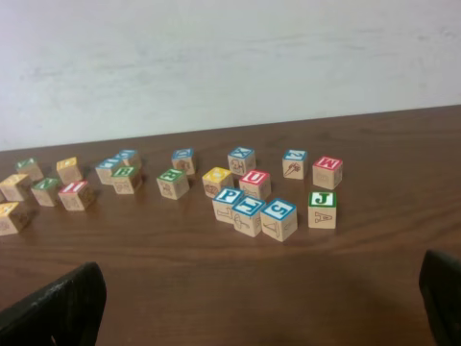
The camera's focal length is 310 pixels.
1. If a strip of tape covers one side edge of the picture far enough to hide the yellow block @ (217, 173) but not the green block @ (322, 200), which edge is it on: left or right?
Left
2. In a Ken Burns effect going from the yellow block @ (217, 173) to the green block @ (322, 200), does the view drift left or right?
Right
